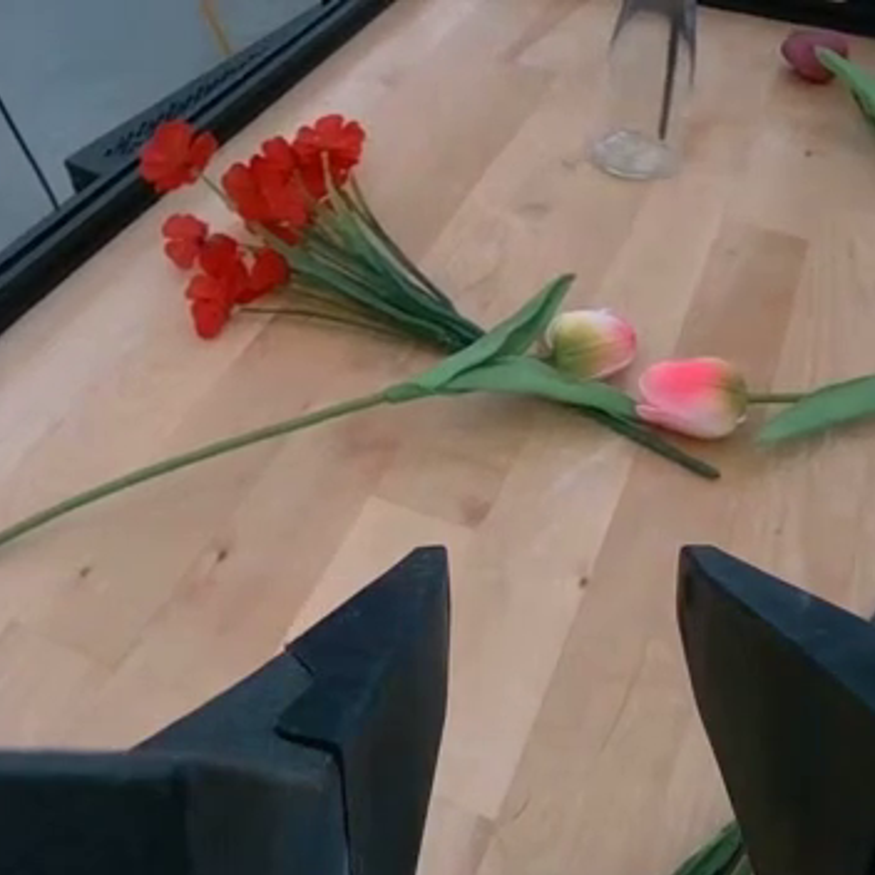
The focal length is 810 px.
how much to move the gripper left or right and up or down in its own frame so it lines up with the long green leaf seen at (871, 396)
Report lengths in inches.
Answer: It's 6.3 inches to the right and 1.7 inches down.
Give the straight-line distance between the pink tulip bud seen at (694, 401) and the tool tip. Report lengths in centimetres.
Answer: It's 24.1 centimetres.
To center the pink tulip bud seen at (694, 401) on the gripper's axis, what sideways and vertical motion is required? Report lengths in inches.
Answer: In the gripper's frame, pointing the fingers straight at the pink tulip bud seen at (694, 401) calls for a shift of 2.9 inches to the right and 1.5 inches down.
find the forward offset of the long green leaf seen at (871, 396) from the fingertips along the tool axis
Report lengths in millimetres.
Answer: 250 millimetres forward.
